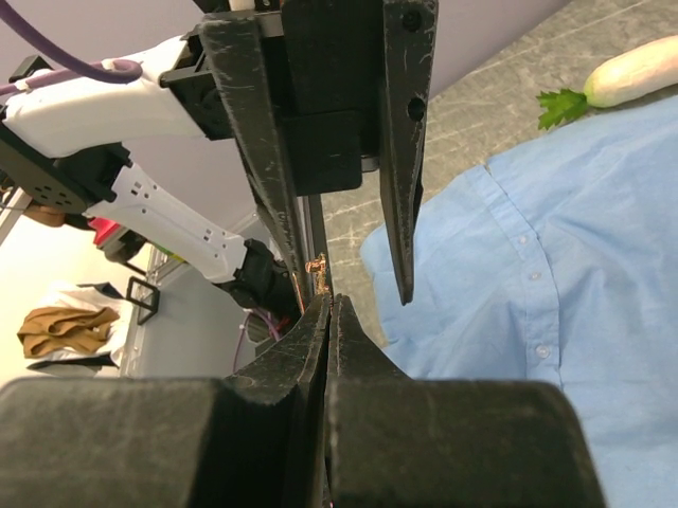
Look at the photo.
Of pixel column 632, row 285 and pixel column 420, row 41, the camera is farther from pixel column 632, row 285.
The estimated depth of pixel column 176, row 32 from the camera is 61.0 cm.
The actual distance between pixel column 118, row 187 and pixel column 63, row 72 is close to 13.4 cm.
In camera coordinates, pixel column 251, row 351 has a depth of 70.1 cm.
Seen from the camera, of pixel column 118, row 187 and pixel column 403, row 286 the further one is pixel column 118, row 187.
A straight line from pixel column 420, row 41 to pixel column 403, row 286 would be 9.8 cm long.
